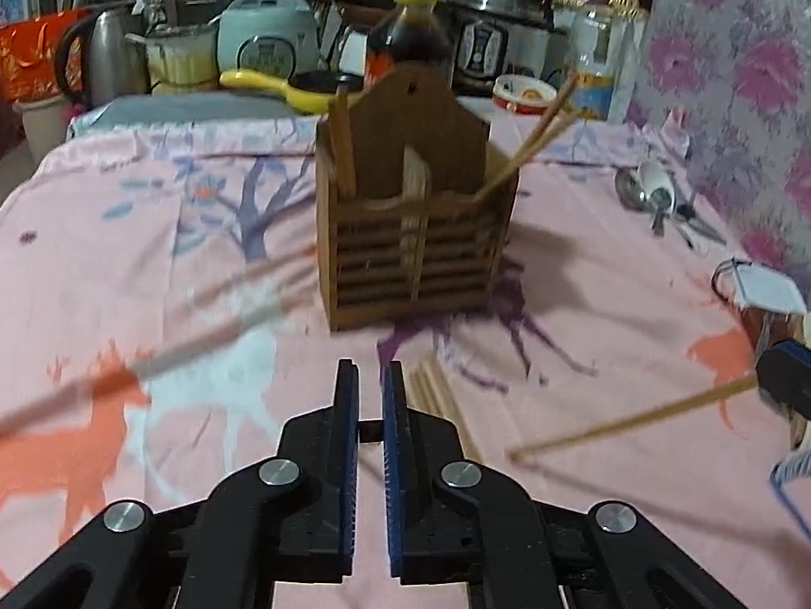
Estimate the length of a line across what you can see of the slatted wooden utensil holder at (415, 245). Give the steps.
Actual size: about 19.9 cm
Opposite edges: (414, 68), (420, 314)
Apparent size = sqrt((420 - 414)^2 + (314 - 68)^2) = 246 px
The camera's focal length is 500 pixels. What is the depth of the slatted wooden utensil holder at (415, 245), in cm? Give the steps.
Depth = focal length * actual size / apparent size = 500 * 19.9 / 246 = 40.4 cm
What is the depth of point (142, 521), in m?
0.063
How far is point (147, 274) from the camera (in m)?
0.435
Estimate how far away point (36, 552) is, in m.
0.209
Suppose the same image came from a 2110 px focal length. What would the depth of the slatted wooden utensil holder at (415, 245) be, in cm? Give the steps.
Depth = focal length * actual size / apparent size = 2110 * 19.9 / 246 = 170.7 cm
